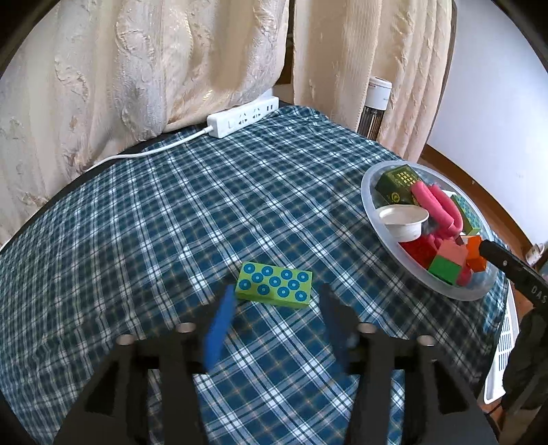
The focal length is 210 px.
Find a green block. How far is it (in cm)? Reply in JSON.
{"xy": [263, 283], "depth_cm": 16.7}
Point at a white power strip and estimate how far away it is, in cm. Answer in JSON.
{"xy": [225, 122], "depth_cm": 34.2}
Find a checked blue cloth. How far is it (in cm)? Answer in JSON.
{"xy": [136, 248], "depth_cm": 19.9}
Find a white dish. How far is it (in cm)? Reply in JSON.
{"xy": [402, 220], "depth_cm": 19.2}
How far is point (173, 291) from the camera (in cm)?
17.1
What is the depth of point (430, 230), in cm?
19.6
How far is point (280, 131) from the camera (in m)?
0.372
